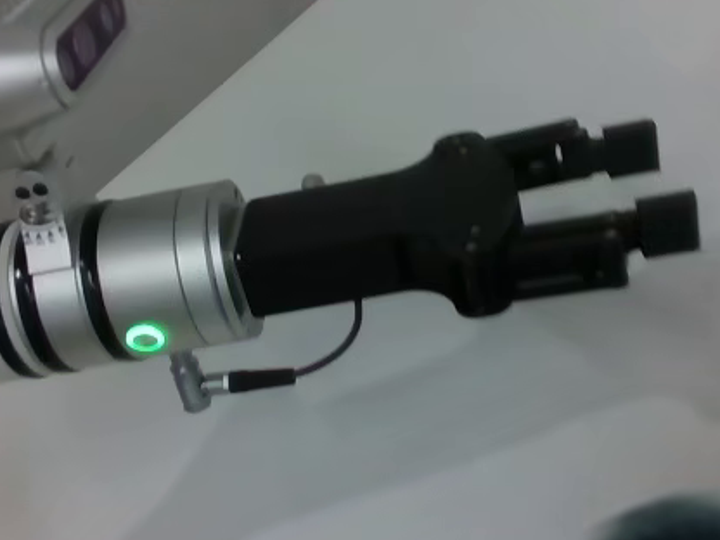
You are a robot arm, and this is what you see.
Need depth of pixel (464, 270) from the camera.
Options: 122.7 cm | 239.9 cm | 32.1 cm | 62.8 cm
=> 32.1 cm
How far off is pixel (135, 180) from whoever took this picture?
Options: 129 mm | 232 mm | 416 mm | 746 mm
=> 746 mm
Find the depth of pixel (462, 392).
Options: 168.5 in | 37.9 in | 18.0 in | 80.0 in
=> 18.0 in
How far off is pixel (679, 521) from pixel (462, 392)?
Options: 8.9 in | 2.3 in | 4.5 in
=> 4.5 in
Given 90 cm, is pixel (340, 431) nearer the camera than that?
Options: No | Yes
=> Yes
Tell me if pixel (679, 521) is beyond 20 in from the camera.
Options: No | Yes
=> No
